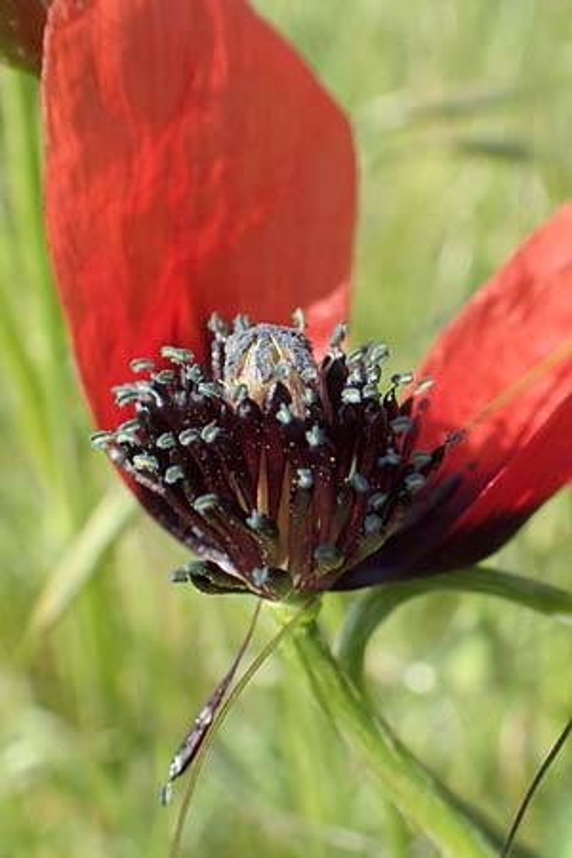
Input: How wide do my fingers need to spread to hold the ring of stamens?
Output: Somewhere near 0.015 meters.
Input: In this picture, how far from the camera is the ring of stamens?
Output: I'd say 0.104 meters.
